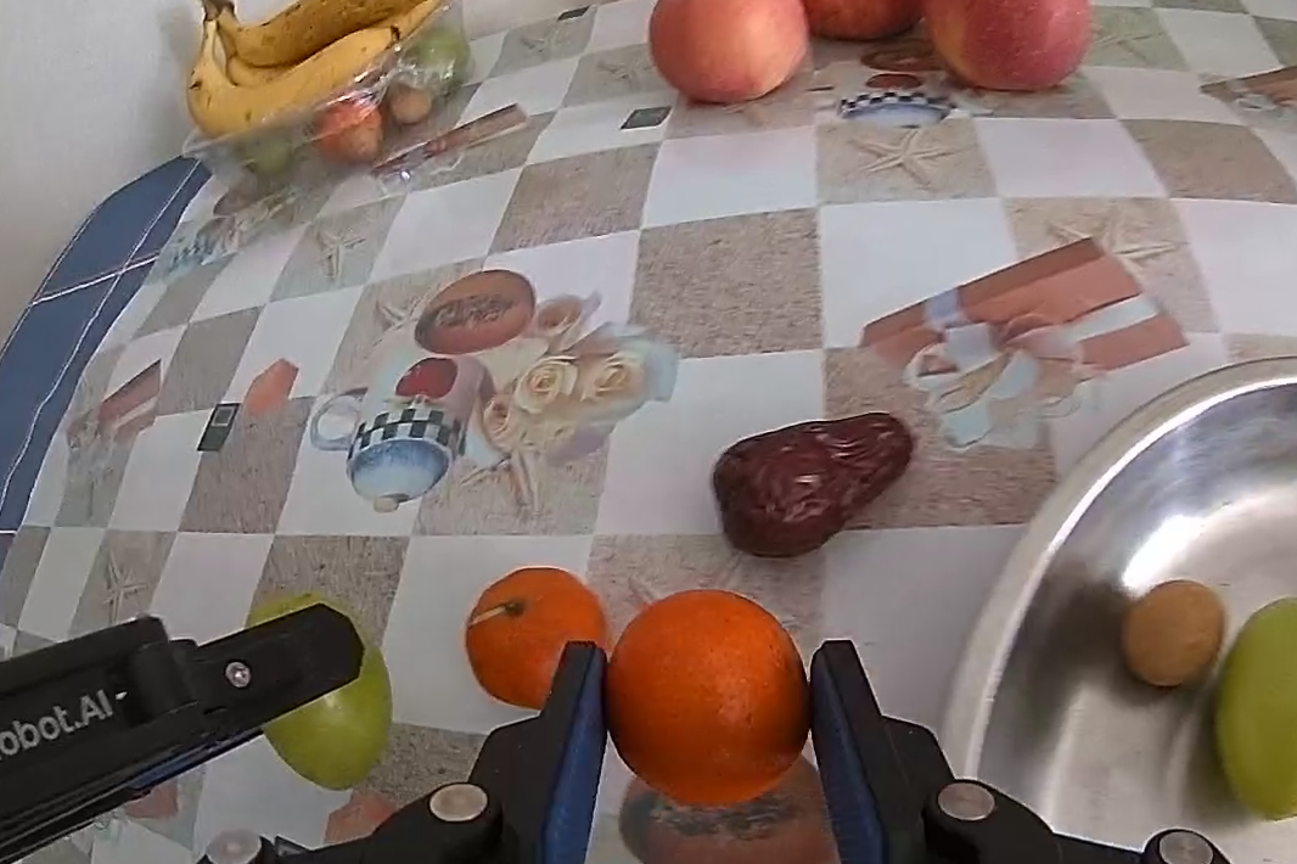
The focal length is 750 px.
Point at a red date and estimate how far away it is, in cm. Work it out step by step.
Position in the image: (809, 484)
Edges: (802, 422), (832, 535)
Span in pixels = sqrt((832 - 802)**2 + (535 - 422)**2) = 117 px
Real span ~ 2.9 cm
Distance = focal length * real span / span in pixels = 750 * 2.9 / 117 = 18.6 cm
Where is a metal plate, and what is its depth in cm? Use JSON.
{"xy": [1168, 475], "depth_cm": 16.2}
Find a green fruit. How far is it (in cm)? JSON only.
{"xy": [1290, 706], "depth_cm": 11.7}
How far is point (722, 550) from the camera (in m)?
0.205
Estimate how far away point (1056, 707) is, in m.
0.155
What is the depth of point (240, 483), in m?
0.265
